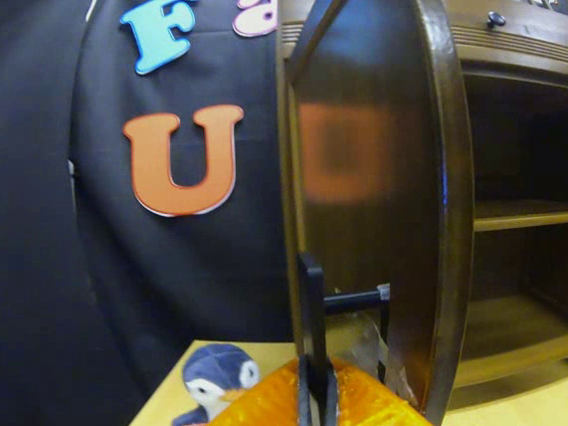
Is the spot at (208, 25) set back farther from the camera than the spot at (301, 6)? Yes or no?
Yes
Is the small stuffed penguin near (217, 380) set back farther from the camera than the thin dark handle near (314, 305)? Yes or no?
Yes
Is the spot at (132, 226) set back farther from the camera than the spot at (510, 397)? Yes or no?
Yes
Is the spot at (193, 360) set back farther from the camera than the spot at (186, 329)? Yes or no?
No
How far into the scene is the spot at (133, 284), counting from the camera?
Around 0.755 m
